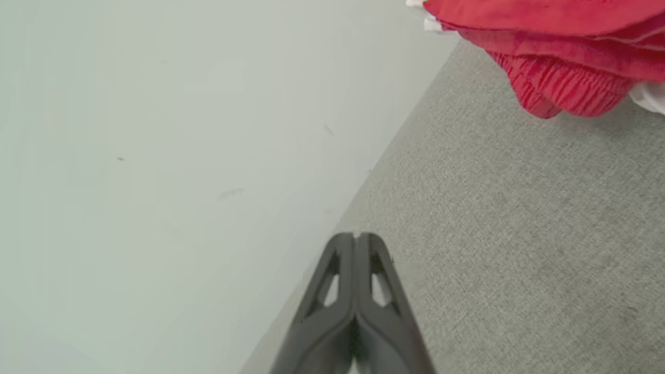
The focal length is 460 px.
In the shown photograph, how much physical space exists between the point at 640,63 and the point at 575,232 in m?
0.085

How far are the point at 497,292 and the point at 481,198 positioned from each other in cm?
6.1

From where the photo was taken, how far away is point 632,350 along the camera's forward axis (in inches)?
5.82

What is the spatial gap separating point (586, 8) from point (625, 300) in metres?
0.102

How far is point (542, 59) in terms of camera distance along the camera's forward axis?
0.509ft

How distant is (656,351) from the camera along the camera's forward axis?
142 mm

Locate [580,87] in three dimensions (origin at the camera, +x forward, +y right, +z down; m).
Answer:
(0.143, 0.080, -0.032)

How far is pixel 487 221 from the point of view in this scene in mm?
243

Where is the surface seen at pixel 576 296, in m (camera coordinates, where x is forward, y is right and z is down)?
(0.175, 0.096, 0.043)

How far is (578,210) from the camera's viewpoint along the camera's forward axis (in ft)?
0.632

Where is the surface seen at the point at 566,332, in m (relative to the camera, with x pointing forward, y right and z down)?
(0.173, 0.090, 0.056)

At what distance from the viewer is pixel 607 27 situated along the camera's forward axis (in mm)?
116

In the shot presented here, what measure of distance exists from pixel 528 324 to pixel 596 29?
0.124m

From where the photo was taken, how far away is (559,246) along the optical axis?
19.4 cm

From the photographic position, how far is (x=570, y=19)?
0.418ft

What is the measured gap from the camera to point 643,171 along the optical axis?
173 millimetres
